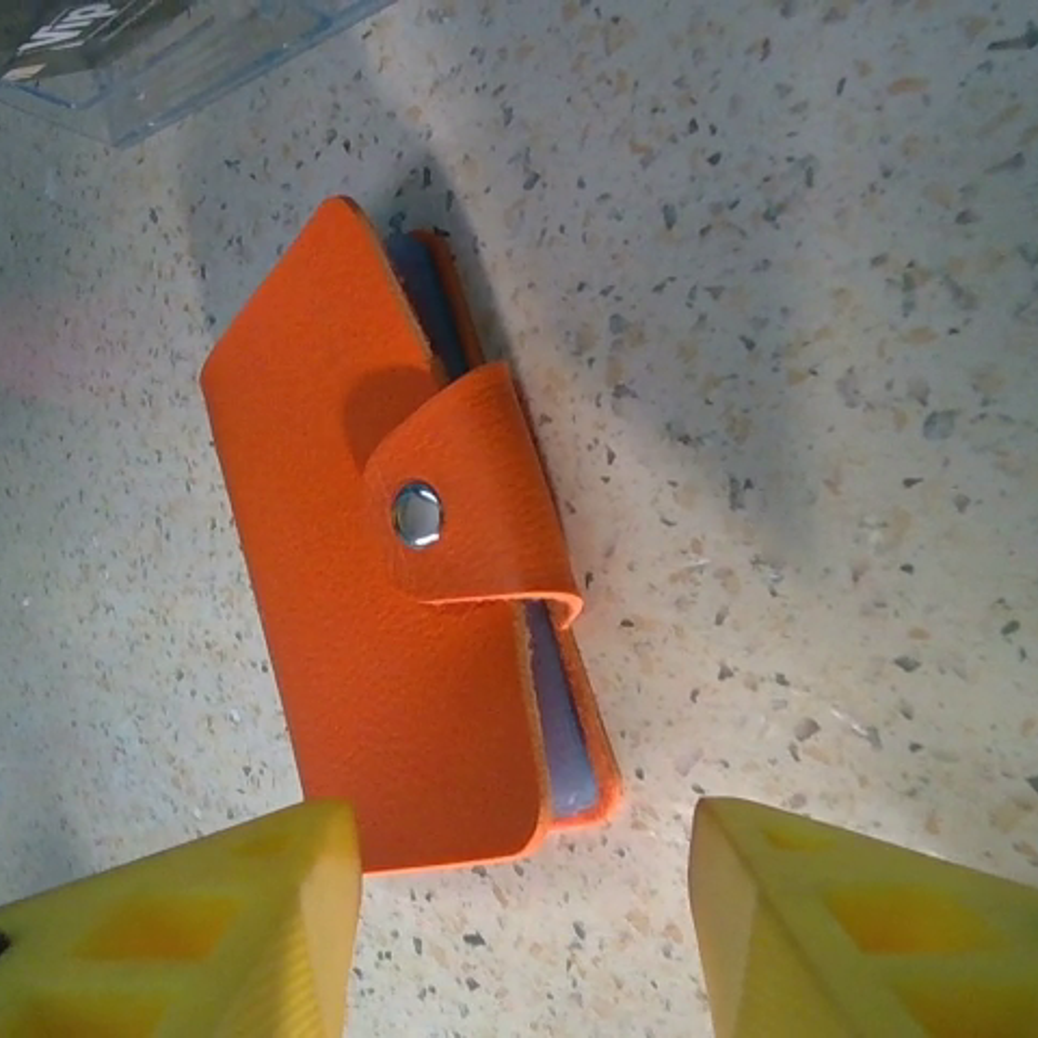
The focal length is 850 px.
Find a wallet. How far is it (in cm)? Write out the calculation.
Pixel: (386, 481)
Opposite edges: (318, 207), (485, 861)
Apparent span = √((485 − 318)² + (861 − 207)²) = 675 px
Physical span ≈ 10.2 cm
Depth = focal length × physical span / apparent span = 850 × 10.2 / 675 = 12.8 cm
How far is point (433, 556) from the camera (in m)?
0.12
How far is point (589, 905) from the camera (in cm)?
13.4
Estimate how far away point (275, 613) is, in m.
0.16
